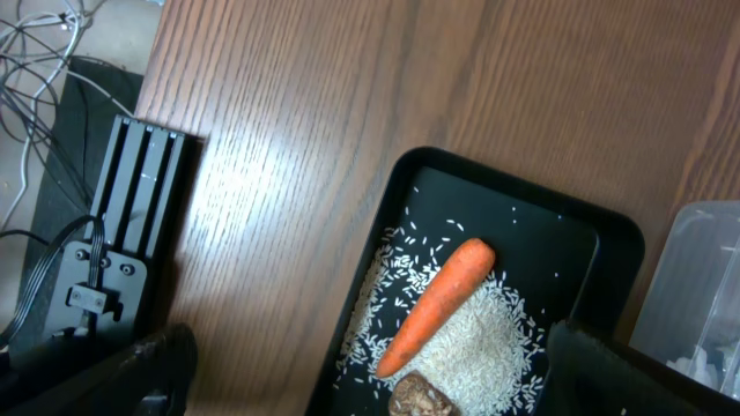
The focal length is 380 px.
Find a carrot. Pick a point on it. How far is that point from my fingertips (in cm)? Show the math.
Where the fingertips would meet: at (368, 341), depth ≈ 9.5 cm
Carrot: at (458, 279), depth ≈ 27.7 cm
Forward = object depth - fingertip depth = 27.7 - 9.5 = 18.2 cm
Right of the fingertips ≈ 6.4 cm
Down from the fingertips ≈ 1.8 cm
Total distance = sqrt(forward^2 + right^2 + down^2) = sqrt(18.2^2 + 6.4^2 + 1.8^2) = 19.4 cm
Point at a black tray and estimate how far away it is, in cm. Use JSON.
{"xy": [569, 246], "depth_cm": 29.8}
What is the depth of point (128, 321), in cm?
27.9
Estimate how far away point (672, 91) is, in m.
0.29
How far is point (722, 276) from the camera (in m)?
0.24
